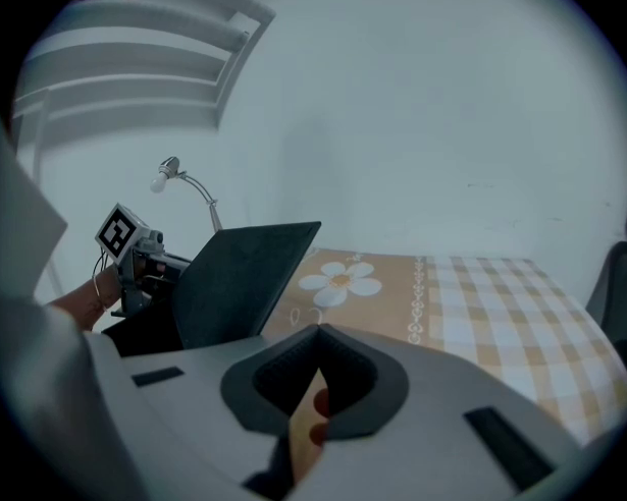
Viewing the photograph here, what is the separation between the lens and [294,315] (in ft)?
0.799

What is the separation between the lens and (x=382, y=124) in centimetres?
30.2

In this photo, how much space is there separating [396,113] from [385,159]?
0.412 feet

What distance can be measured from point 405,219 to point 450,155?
0.197 metres

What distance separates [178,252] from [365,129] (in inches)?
35.08

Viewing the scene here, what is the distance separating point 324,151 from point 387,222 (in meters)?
0.283

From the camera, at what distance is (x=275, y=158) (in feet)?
1.705

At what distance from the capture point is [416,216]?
0.342 meters

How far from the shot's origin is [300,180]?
1.631ft

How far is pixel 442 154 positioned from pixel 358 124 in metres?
0.230

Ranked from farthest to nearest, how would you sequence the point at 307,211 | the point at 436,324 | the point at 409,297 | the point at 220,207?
1. the point at 220,207
2. the point at 307,211
3. the point at 409,297
4. the point at 436,324

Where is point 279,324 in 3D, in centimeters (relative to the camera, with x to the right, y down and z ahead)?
(-5.4, 11.7, 22.7)

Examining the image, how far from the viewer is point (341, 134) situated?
0.369m

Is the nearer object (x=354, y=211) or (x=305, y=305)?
(x=305, y=305)

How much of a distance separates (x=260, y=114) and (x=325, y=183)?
1.414 ft

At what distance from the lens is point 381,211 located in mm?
389

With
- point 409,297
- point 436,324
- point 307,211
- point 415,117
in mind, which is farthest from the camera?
point 307,211

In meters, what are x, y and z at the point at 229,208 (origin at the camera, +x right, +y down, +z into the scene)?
(-0.476, -0.238, 0.795)

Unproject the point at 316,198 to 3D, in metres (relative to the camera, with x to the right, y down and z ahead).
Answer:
(0.010, -0.173, 0.487)

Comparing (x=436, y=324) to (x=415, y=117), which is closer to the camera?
(x=436, y=324)

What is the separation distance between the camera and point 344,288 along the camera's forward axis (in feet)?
0.959

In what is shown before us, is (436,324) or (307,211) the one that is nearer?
(436,324)

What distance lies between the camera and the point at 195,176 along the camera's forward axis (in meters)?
0.631
